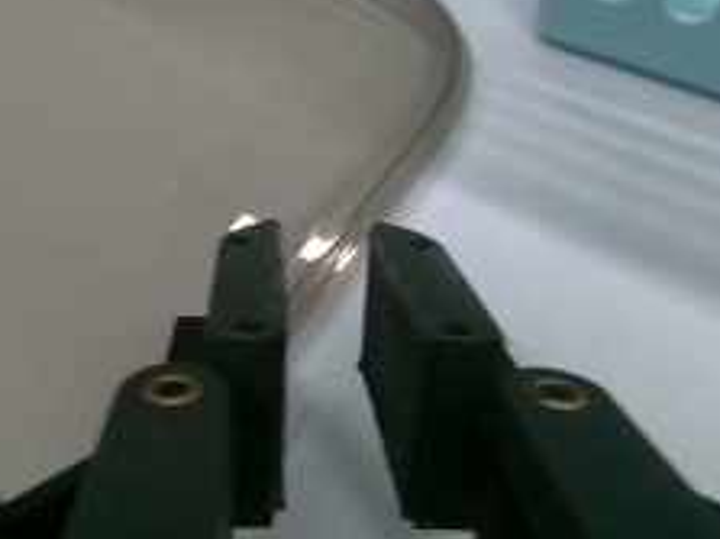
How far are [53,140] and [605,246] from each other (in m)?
0.121

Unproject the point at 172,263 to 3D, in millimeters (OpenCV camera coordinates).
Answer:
(-38, -1, 139)

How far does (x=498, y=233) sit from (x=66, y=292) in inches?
3.44

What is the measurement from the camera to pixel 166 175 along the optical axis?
0.150m

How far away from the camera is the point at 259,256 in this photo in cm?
9.2

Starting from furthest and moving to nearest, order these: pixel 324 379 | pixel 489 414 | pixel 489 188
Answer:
1. pixel 489 188
2. pixel 324 379
3. pixel 489 414

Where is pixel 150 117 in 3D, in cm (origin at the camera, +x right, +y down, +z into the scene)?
(-4.9, -3.5, 15.7)

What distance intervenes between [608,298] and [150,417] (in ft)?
0.322

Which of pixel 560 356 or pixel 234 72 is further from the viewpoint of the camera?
pixel 234 72

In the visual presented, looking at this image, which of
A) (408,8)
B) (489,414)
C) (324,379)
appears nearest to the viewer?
(489,414)

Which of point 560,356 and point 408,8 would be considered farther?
point 408,8

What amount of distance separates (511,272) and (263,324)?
74 millimetres

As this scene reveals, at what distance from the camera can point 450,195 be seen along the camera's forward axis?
0.148 meters

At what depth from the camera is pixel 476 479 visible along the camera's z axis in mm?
80

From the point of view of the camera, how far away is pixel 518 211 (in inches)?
5.75

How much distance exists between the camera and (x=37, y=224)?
143 millimetres

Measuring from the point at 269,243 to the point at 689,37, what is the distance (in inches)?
4.10

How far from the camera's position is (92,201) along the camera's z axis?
146 millimetres

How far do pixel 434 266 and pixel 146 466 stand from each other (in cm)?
4.7

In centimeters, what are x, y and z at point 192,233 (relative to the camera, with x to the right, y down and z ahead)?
(-3.5, -0.7, 14.2)

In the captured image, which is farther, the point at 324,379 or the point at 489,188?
the point at 489,188

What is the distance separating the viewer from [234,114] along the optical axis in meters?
0.158

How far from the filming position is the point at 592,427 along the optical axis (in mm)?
69
